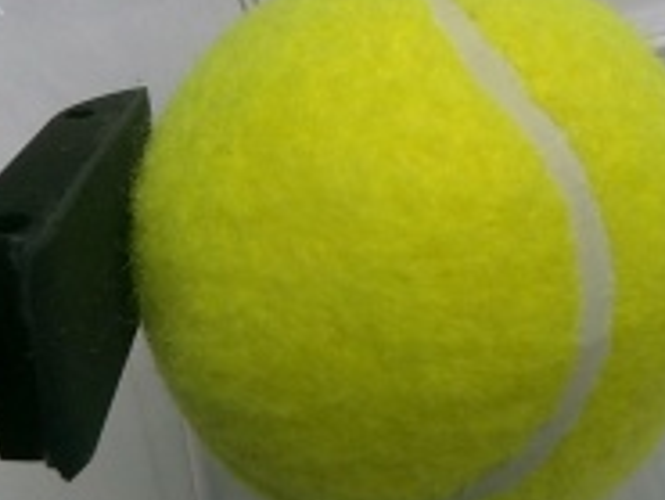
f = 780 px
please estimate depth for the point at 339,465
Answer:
0.082m.
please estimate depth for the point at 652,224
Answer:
0.078m.
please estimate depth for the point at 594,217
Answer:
0.074m.
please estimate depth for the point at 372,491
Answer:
0.082m.
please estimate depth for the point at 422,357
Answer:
0.075m.
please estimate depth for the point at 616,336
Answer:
0.077m.
